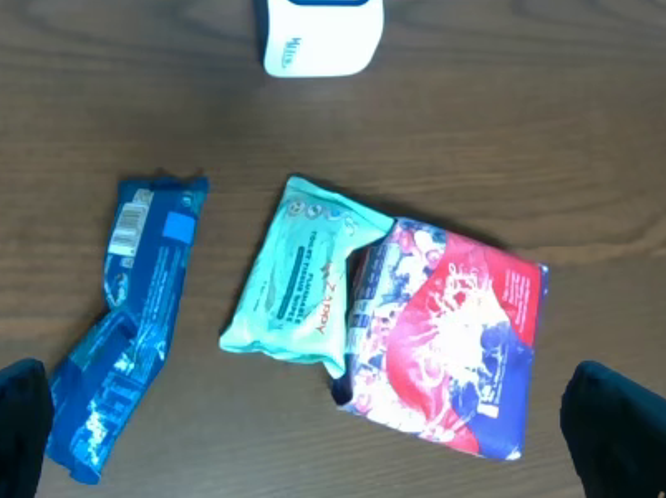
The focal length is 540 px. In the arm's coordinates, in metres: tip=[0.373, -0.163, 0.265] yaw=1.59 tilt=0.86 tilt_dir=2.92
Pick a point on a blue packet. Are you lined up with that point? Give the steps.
Blue packet: pixel (110, 368)
Going straight down, the gripper lands at: (191, 402)
Offset right in the picture ≈ -0.050 m
Offset up in the picture ≈ 0.018 m
Picture right, in the arm's axes = (cos(yaw), sin(yaw)) = (cos(1.59), sin(1.59)) = (-0.019, 1.000)
Picture up, in the arm's axes = (-sin(yaw), cos(yaw)) = (-1.000, -0.019)
Move = offset right × picture right + offset up × picture up = -0.050 × (-0.019, 1.000) + 0.018 × (-1.000, -0.019) = (-0.017, -0.050) m
Target = tip + move = (0.373, -0.163) + (-0.017, -0.050) = (0.356, -0.213) m
Distance to move = √((-0.017)² + (-0.050)²) = 0.053 m
Lined up (within 0.02 m)? 0.053 ≥ 0.02, so no
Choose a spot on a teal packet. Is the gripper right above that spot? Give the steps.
Teal packet: pixel (290, 326)
Going straight down, the gripper lands at: (191, 402)
Offset right in the picture ≈ 0.056 m
Offset up in the picture ≈ 0.046 m
Picture right, in the arm's axes = (cos(yaw), sin(yaw)) = (cos(1.59), sin(1.59)) = (-0.019, 1.000)
Picture up, in the arm's axes = (-sin(yaw), cos(yaw)) = (-1.000, -0.019)
Move = offset right × picture right + offset up × picture up = 0.056 × (-0.019, 1.000) + 0.046 × (-1.000, -0.019) = (-0.047, 0.055) m
Target = tip + move = (0.373, -0.163) + (-0.047, 0.055) = (0.326, -0.108) m
Distance to move = √((-0.047)² + 0.055²) = 0.072 m
Lined up (within 0.02 m)? 0.072 ≥ 0.02, so no
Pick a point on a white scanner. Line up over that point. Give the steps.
White scanner: pixel (323, 20)
Going straight down, the gripper lands at: (191, 402)
Offset right in the picture ≈ 0.068 m
Offset up in the picture ≈ 0.258 m
Picture right, in the arm's axes = (cos(yaw), sin(yaw)) = (cos(1.59), sin(1.59)) = (-0.019, 1.000)
Picture up, in the arm's axes = (-sin(yaw), cos(yaw)) = (-1.000, -0.019)
Move = offset right × picture right + offset up × picture up = 0.068 × (-0.019, 1.000) + 0.258 × (-1.000, -0.019) = (-0.259, 0.063) m
Target = tip + move = (0.373, -0.163) + (-0.259, 0.063) = (0.114, -0.100) m
Distance to move = √((-0.259)² + 0.063²) = 0.267 m
Lined up to begin with (within 0.02 m)? 0.267 ≥ 0.02, so no
